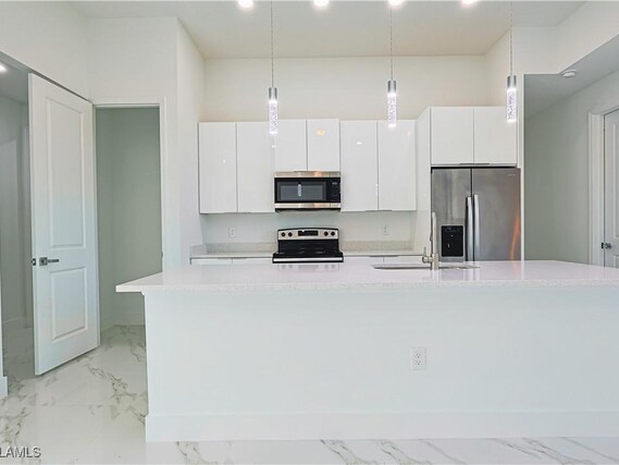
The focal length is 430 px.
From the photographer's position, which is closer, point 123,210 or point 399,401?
point 399,401

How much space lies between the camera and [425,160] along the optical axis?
3926 millimetres

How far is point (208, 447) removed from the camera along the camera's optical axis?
2126 mm

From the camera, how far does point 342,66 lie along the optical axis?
4.56m

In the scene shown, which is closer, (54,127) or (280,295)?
(280,295)

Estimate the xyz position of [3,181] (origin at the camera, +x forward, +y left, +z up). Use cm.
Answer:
(463, 330, 55)

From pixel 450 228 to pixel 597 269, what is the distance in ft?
4.98

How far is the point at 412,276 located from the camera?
216 centimetres

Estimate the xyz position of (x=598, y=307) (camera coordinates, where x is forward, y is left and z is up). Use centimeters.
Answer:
(218, -149, -39)

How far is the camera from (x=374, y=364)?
220 centimetres

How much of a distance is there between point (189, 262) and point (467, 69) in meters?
3.48

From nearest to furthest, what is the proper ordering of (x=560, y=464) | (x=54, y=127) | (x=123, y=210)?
1. (x=560, y=464)
2. (x=54, y=127)
3. (x=123, y=210)

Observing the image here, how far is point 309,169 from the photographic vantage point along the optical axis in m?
4.16

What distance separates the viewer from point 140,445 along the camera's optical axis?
214cm

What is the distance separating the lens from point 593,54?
342 cm

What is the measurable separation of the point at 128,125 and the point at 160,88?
1.22 metres

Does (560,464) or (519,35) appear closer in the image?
(560,464)

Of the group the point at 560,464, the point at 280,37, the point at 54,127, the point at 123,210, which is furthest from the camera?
the point at 123,210

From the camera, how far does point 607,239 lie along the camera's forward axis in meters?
4.14

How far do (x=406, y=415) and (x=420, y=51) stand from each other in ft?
11.9

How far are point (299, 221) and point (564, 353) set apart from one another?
2870mm

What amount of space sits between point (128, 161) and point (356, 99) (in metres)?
2.58

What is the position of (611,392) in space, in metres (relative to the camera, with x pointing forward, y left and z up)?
(2.19, -1.57, -0.83)
